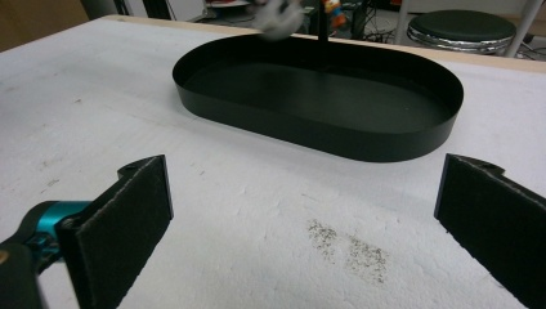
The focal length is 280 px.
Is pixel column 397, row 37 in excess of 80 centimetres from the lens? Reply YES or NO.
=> YES
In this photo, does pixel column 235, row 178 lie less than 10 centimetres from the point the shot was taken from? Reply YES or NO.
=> NO
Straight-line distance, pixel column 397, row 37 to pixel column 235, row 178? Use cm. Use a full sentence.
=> The straight-line distance between pixel column 397, row 37 and pixel column 235, row 178 is 173.2 centimetres.
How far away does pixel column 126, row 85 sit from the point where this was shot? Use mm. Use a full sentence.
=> The distance from the camera to pixel column 126, row 85 is 358 millimetres.
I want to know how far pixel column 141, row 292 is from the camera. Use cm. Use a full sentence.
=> Pixel column 141, row 292 sits 16.0 centimetres from the camera.
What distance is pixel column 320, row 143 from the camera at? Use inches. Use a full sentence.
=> The distance from the camera to pixel column 320, row 143 is 9.1 inches.
